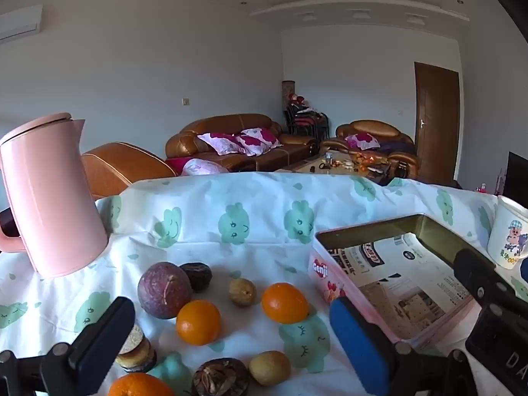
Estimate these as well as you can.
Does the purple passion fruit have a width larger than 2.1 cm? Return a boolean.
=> true
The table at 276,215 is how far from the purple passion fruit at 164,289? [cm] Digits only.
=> 20.1
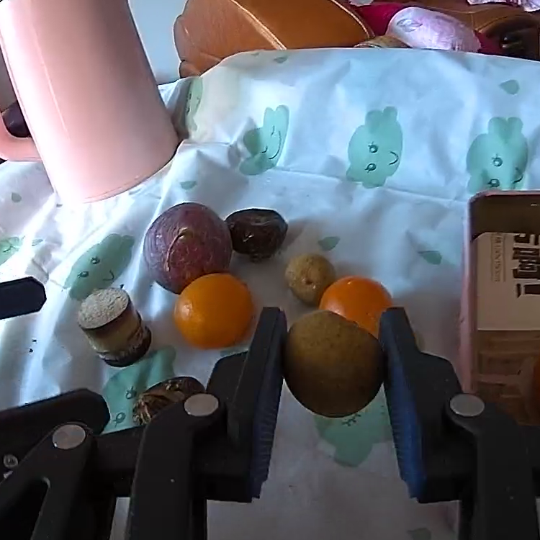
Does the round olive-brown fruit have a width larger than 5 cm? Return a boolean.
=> false
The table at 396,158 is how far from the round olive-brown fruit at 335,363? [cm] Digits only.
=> 23.2
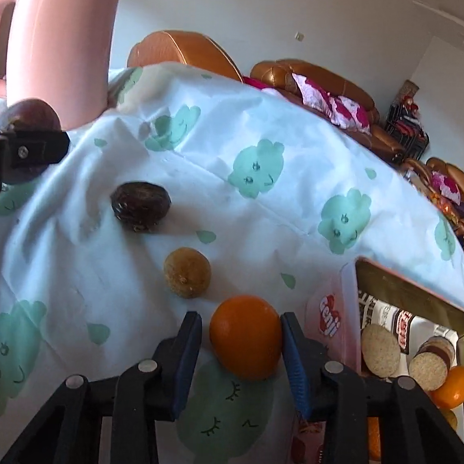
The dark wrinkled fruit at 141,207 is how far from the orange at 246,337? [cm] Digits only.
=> 9.5
